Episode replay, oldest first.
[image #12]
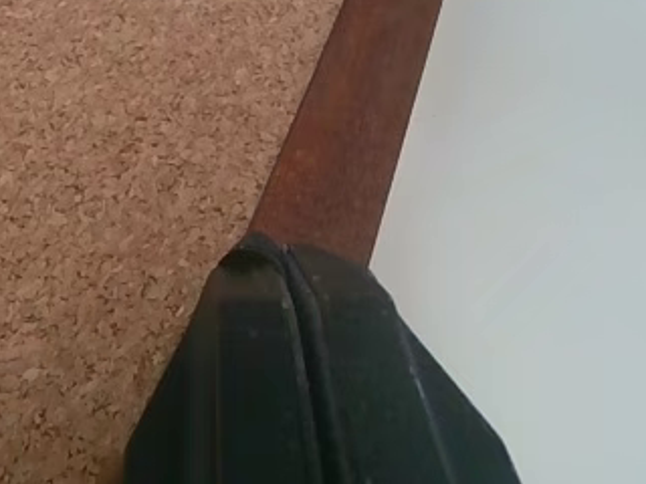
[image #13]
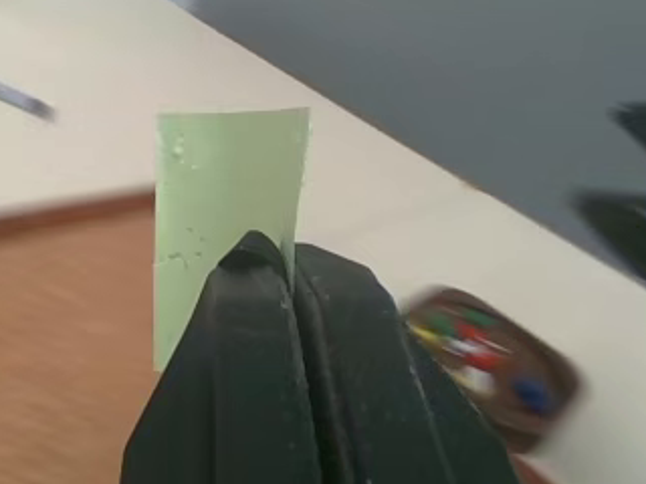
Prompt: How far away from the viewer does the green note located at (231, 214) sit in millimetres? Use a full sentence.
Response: The image puts the green note located at (231, 214) at a depth of 111 millimetres.

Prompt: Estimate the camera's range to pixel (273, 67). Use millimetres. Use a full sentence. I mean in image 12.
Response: The estimated depth of pixel (273, 67) from the camera is 138 millimetres.

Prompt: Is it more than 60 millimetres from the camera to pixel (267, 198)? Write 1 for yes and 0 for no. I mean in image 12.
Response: 1

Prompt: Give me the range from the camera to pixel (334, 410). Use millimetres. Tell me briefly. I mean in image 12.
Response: The range from the camera to pixel (334, 410) is 68 millimetres.

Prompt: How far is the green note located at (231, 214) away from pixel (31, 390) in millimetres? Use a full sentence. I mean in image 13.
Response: The distance from the green note located at (231, 214) to pixel (31, 390) is 184 millimetres.

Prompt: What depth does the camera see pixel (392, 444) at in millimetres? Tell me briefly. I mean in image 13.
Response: Measured from the camera, pixel (392, 444) is 64 millimetres away.

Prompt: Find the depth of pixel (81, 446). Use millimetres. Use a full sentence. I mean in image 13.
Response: The distance from the camera to pixel (81, 446) comes out to 253 millimetres.

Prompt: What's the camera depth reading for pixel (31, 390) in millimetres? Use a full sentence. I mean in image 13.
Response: From where the picture was taken, pixel (31, 390) is about 264 millimetres away.

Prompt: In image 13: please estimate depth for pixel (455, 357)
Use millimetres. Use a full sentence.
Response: From the look of it, pixel (455, 357) is 392 millimetres from the camera.

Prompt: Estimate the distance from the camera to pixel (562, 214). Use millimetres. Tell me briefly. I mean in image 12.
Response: Pixel (562, 214) has a depth from the camera of 148 millimetres.

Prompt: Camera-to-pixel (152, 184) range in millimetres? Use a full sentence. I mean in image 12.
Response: Relative to the camera, pixel (152, 184) sits at a depth of 117 millimetres.

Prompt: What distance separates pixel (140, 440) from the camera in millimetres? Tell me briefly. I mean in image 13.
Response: Pixel (140, 440) is at a depth of 66 millimetres.

